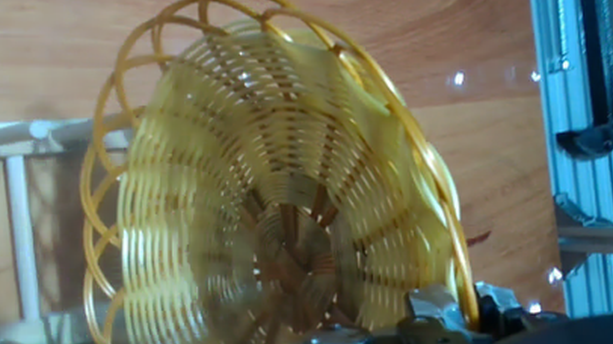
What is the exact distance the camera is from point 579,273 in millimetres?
812

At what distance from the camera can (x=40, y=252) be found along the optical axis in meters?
0.421

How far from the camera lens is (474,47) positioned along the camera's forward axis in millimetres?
703

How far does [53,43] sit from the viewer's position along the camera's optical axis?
431 mm

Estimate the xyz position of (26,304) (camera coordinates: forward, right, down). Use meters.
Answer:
(0.408, -0.162, 0.076)

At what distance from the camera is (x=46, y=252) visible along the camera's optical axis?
1.386ft

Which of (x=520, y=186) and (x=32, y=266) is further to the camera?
(x=520, y=186)

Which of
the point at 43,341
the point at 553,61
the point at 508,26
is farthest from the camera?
the point at 553,61

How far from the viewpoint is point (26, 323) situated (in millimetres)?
403

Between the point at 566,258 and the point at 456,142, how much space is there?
0.232 m

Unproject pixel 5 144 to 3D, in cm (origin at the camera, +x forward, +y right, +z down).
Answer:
(37.3, -16.0, -1.5)

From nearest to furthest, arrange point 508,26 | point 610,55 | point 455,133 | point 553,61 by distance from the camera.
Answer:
1. point 455,133
2. point 508,26
3. point 553,61
4. point 610,55

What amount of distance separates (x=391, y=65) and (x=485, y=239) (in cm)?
21.4

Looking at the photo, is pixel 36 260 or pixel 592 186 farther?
pixel 592 186

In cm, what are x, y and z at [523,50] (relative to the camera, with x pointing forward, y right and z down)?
(75.9, 24.5, -13.7)

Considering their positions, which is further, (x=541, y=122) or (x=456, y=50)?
(x=541, y=122)

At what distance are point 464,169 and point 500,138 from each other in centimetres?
7.2

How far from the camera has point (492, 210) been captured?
2.331ft

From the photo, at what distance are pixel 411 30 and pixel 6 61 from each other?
14.36 inches

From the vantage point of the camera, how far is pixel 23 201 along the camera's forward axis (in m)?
0.406

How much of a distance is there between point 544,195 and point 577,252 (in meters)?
0.080

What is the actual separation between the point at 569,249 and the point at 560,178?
0.273 feet

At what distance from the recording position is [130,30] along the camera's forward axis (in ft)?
1.518
